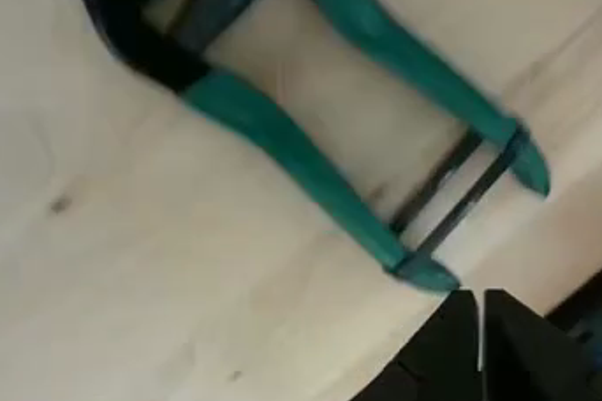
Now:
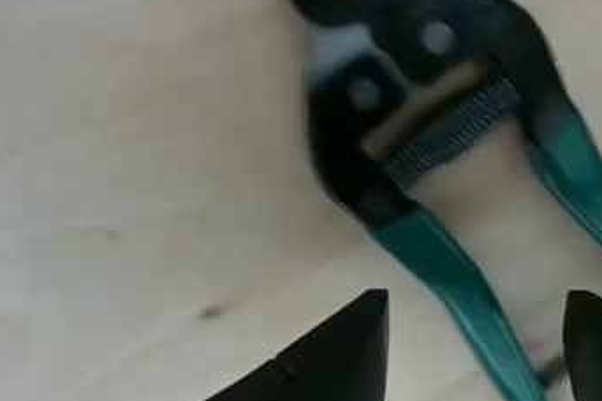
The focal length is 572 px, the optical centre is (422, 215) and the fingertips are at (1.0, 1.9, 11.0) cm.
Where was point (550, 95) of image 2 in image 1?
out of view
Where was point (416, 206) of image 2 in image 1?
[215, 68]
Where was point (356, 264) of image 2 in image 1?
[186, 135]
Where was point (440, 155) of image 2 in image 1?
[223, 15]
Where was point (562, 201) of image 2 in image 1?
[358, 48]
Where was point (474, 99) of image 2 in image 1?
out of view
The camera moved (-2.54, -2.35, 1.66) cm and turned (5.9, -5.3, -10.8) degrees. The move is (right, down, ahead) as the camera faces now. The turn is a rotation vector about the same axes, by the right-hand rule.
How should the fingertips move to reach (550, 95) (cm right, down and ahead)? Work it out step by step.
Same point in image 1: out of view, so can't triangulate
Depth ≈ 10.5 cm
Right of the camera = (x - centre x) · depth / focal length = (550 - 422) · 10.5 / 572 = 2.3 cm
Down from the camera = (y - centre y) · depth / focal length = (95 - 215) · 10.5 / 572 = -2.2 cm
From the fingertips = (right, down, depth) - fingertips = (2.3, -2.2, 10.5) - (1.0, 1.9, 11.0) = (1.3, -4.1, -0.5) cm
Between the fingers? no
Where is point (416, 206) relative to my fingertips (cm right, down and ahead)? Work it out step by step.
Same point in image 1: (215, 68)
Lens distortion: small
Corrected for the turn = (215, 68) rotated by (-5.9, 5.3, 10.8) degrees = (301, 103)
Parallax in x = 301 - 416 = -115 px
Pixels from centre = 301 - 422 = -121 px
Depth = (focal length · move right - pixels from centre · move ahead) / parallax = (572 · (-2.54) - (-121) · 1.66) / (-115) = (-1452.88 - (-200.86)) / (-115) = -1252.02 / (-115) = 10.9 cm
Right of the camera = (x - centre x) · depth / focal length = (416 - 422) · 10.9 / 572 = -0.1 cm
Down from the camera = (y - centre y) · depth / focal length = (206 - 215) · 10.9 / 572 = -0.2 cm
From the fingertips = (right, down, depth) - fingertips = (-0.1, -0.2, 10.9) - (1.0, 1.9, 11.0) = (-1.1, -2.1, -0.1) cm
Between the fingers? no
